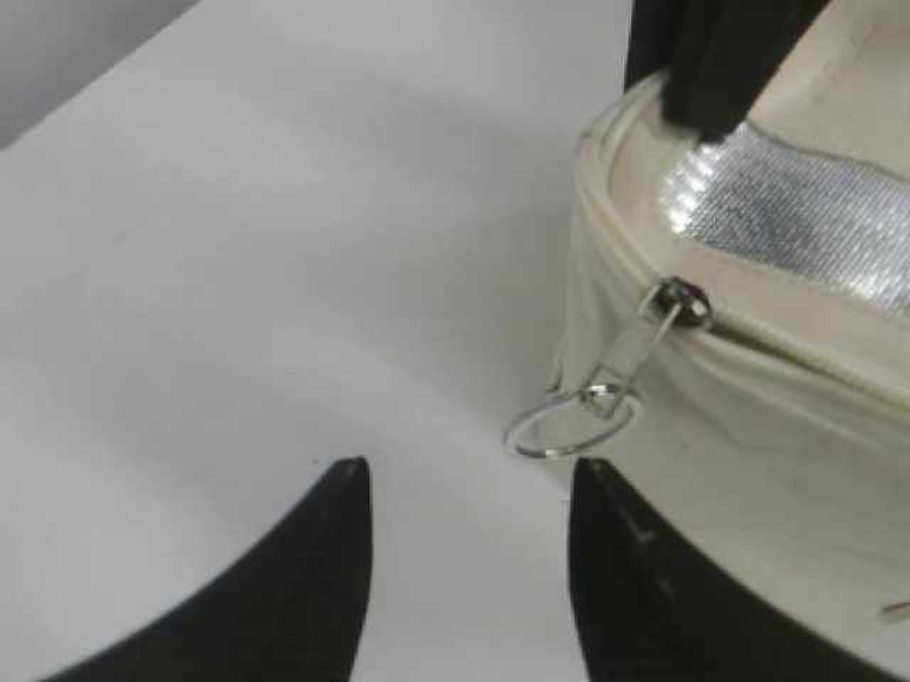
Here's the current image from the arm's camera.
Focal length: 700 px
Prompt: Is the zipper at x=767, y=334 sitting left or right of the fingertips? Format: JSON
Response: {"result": "right"}

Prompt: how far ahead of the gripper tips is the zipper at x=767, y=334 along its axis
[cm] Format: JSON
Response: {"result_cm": 2.0}

